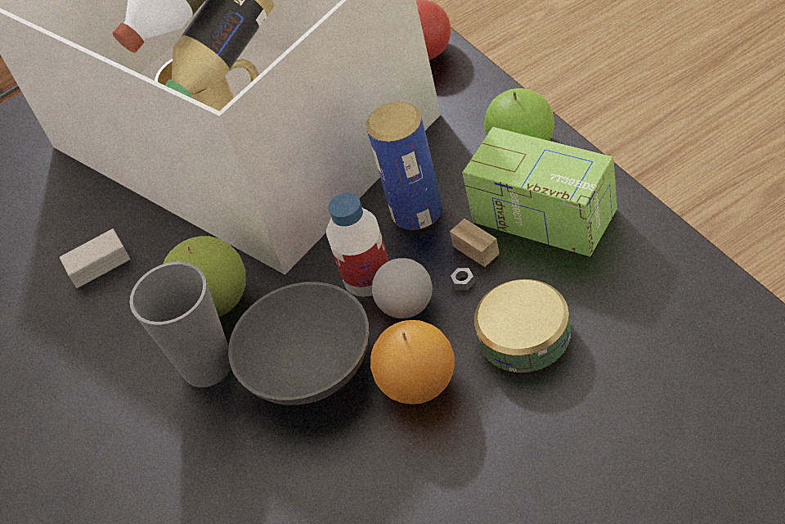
**distance camera the bottle seen at (355, 243)**
109.4 cm.

**is the cup seen at (188, 332) nearer to camera compared to the block seen at (94, 258)**
Yes.

**Range to the point at (284, 27)?**
137.4 cm.

**When you look at this photo, can you tell me which of the two, the point at (639, 173) or the point at (343, 117), is positioned farther away from the camera that took it?**
The point at (639, 173).

**For this image, determine the depth of the point at (613, 153).**
243.0 cm.

**What is the distance between the camera and the bowl seen at (299, 343)?**
112.4 cm.

**Estimate the camera's range to the point at (268, 300).**
111.9 cm.

**How far from the bottle seen at (355, 243) is the point at (639, 173)?**
140.1 cm.

